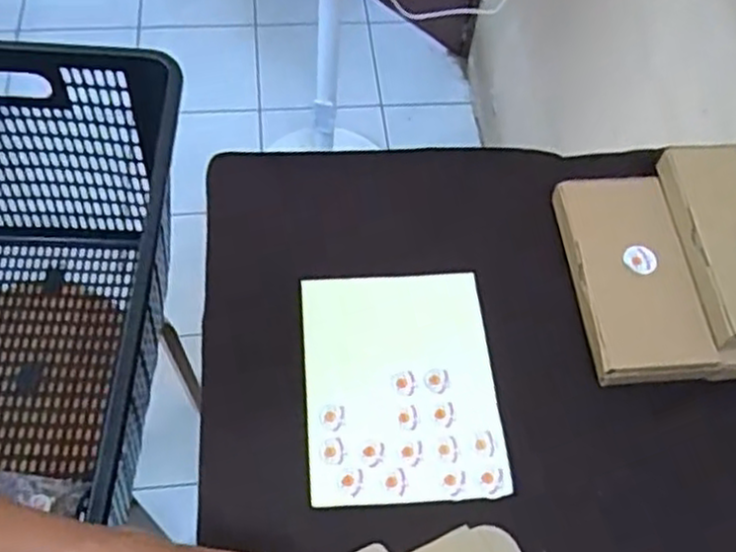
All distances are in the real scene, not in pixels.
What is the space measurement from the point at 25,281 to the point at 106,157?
0.220m

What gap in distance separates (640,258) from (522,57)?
94.8 centimetres

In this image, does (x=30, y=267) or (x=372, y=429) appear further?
(x=30, y=267)

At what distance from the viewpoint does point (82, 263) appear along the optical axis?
1.035 meters

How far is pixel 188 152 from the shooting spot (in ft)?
6.020

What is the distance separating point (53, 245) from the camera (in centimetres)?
104.1

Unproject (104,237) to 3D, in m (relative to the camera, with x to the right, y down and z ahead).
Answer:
(-0.376, -0.055, 1.040)

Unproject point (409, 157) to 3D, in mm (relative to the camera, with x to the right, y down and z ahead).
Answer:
(43, -122, 749)

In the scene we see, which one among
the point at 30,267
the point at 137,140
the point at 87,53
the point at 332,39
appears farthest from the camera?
the point at 332,39

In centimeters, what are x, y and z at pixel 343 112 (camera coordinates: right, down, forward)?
(-6.0, -39.9, 177.7)

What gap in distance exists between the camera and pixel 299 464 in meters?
0.596

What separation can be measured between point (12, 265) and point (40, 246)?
0.151 feet

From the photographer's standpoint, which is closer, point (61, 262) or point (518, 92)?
point (61, 262)

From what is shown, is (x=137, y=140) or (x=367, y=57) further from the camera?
(x=367, y=57)

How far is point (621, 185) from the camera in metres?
0.725

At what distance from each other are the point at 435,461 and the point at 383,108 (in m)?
1.357

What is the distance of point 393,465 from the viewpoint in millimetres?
601

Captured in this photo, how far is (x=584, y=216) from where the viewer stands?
27.47 inches

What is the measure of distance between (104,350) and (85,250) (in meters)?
0.152

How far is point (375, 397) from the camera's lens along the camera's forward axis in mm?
629

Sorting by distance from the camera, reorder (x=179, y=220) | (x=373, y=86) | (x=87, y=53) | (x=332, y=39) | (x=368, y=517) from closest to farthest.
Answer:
(x=368, y=517)
(x=87, y=53)
(x=332, y=39)
(x=179, y=220)
(x=373, y=86)

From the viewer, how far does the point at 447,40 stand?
6.159ft

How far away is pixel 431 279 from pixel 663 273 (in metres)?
0.214
